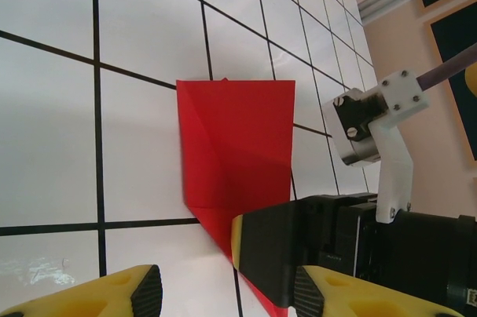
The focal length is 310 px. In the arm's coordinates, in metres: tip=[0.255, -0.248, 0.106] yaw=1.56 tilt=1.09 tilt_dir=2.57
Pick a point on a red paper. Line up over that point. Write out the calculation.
Red paper: pixel (233, 141)
Where the gripper would land: (90, 284)
Gap right in the image ≈ 0.084 m
Gap up in the image ≈ 0.104 m
Image right, in the arm's axes = (cos(yaw), sin(yaw)) = (cos(1.56), sin(1.56)) = (0.011, 1.000)
Image up, in the arm's axes = (-sin(yaw), cos(yaw)) = (-1.000, 0.011)
Move = gap right * image right + gap up * image up = 0.084 * (0.011, 1.000) + 0.104 * (-1.000, 0.011) = (-0.103, 0.085) m
Target = tip + move = (0.255, -0.248) + (-0.103, 0.085) = (0.152, -0.163) m
Distance to move = sqrt((-0.103)^2 + 0.085^2) = 0.134 m
Already lined up (within 0.02 m)? 0.134 >= 0.02, so no
